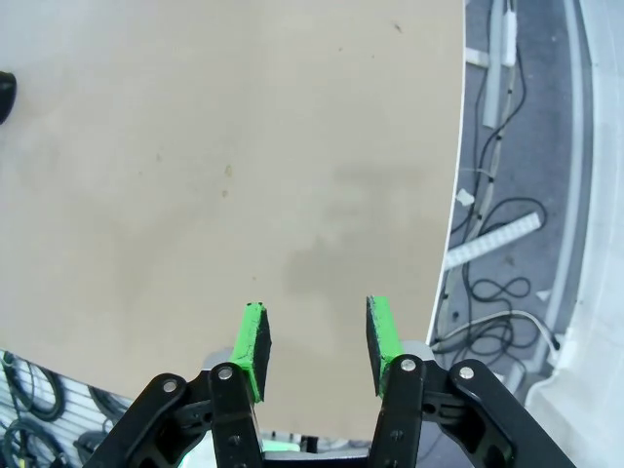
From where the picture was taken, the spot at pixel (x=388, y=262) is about 0.348 metres away.
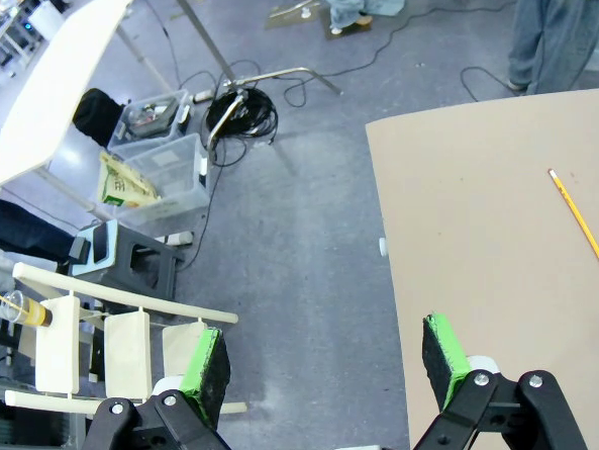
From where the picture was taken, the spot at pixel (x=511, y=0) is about 1.741 metres away.
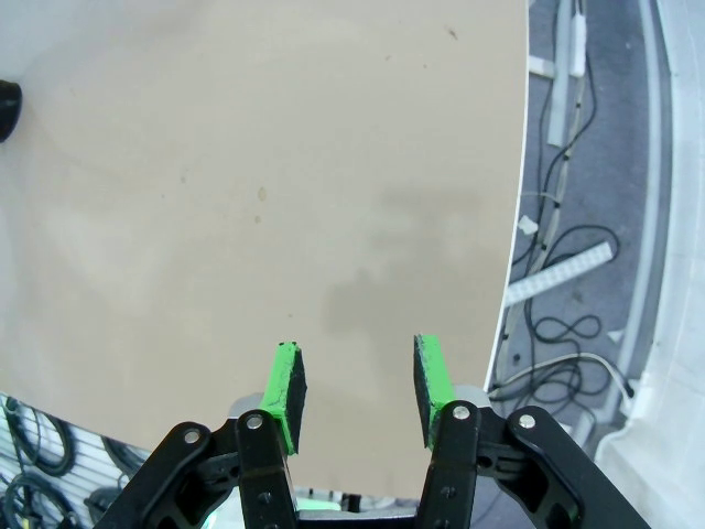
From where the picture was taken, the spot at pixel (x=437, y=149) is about 0.330 metres away.
